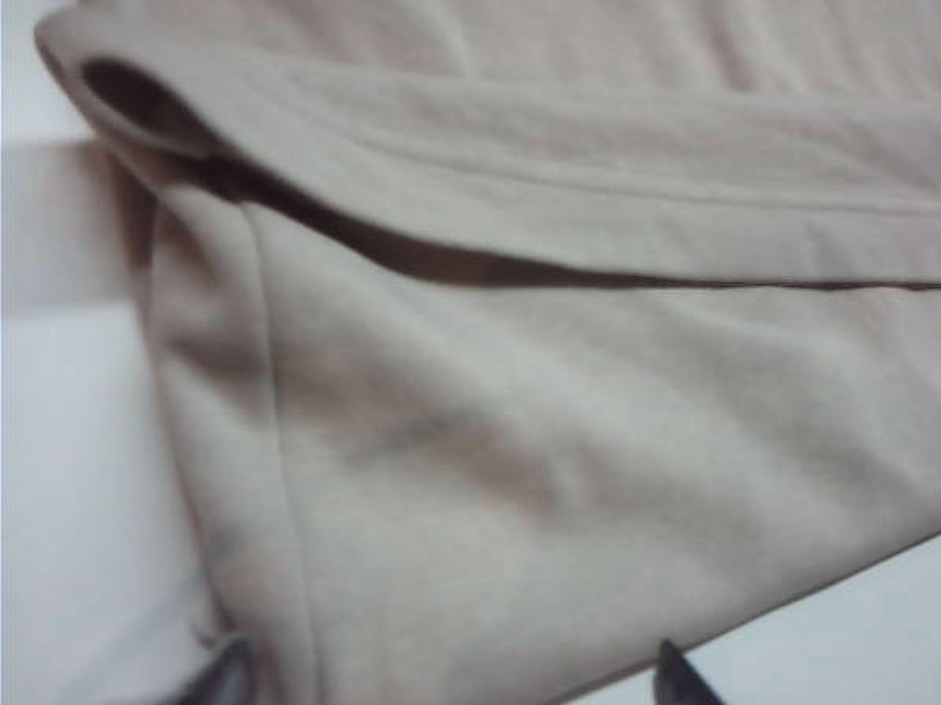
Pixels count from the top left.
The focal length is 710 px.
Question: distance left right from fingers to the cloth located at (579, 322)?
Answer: Roughly 2.2 centimeters right for the cloth located at (579, 322).

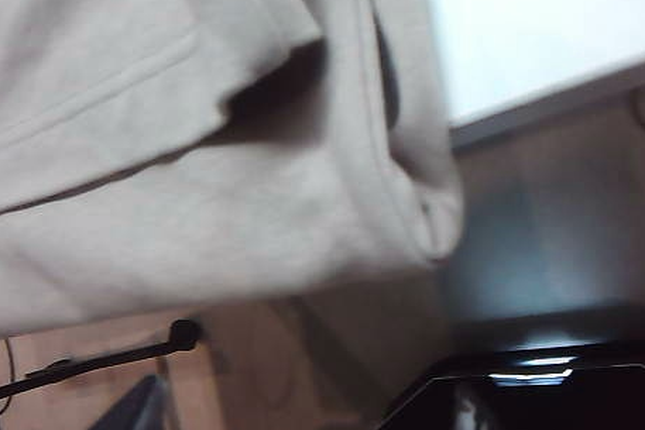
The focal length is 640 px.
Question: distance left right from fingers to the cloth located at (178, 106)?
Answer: Roughly 3.7 centimeters left for the cloth located at (178, 106).

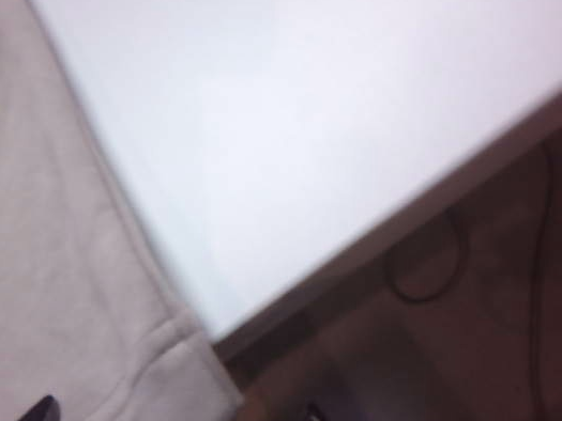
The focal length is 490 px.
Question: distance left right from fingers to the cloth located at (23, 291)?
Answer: Roughly 5.6 centimeters left for the cloth located at (23, 291).

